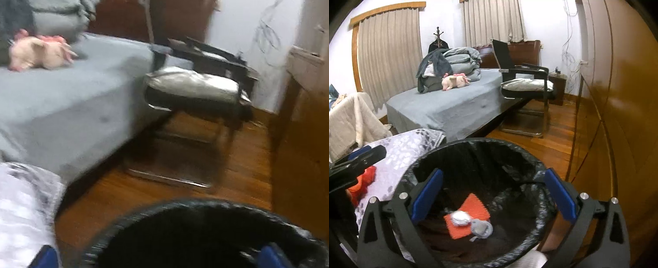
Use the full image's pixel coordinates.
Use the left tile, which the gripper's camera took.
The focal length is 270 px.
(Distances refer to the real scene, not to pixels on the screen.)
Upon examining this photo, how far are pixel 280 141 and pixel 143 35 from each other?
152.0cm

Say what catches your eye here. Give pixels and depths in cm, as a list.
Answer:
- black bag (194,219): 34.6 cm

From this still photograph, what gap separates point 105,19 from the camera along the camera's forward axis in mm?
2448

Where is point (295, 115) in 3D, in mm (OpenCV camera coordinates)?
(726, -122, 1379)

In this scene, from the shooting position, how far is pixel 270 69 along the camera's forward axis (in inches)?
85.82

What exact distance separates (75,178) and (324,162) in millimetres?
859

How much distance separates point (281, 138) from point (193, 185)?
2.384 ft

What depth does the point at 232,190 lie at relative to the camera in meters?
1.34

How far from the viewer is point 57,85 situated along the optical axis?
0.93 m

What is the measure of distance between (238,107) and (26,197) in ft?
3.03

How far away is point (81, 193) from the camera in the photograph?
3.600 feet

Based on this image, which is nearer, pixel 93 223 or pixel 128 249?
pixel 128 249

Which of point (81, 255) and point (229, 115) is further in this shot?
point (229, 115)

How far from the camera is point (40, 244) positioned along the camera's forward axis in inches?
10.36

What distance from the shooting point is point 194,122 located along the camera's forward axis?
2079mm

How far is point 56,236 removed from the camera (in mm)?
856

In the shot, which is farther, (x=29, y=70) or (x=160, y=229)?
(x=29, y=70)

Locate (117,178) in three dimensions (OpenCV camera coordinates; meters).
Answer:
(-0.223, 0.208, 1.244)
